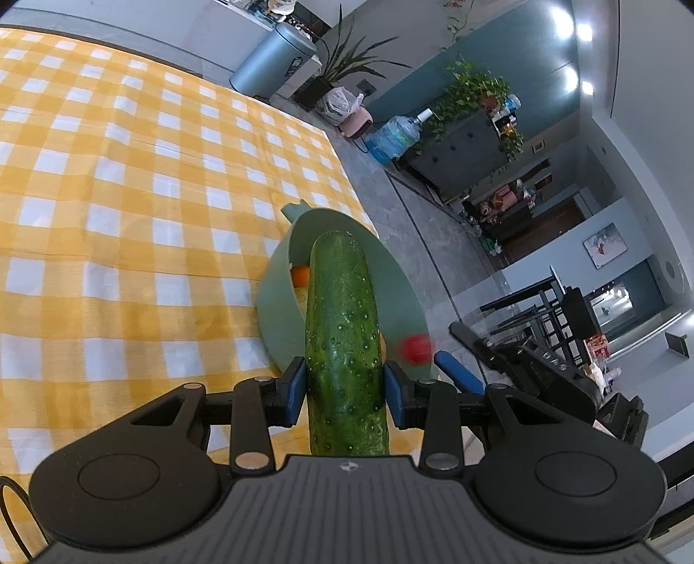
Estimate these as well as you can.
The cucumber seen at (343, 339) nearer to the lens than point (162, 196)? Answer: yes
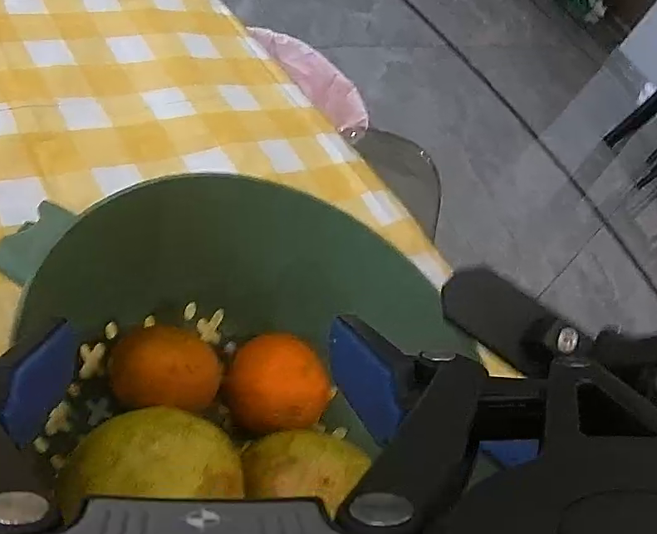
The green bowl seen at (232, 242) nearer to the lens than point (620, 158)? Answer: yes
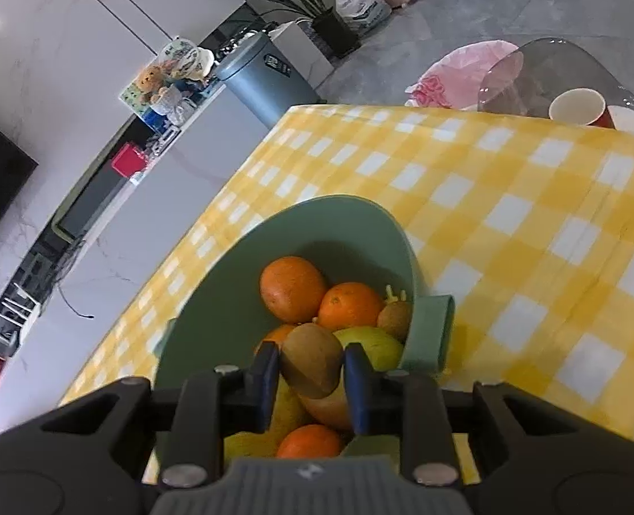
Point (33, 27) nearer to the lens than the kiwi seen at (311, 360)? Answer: no
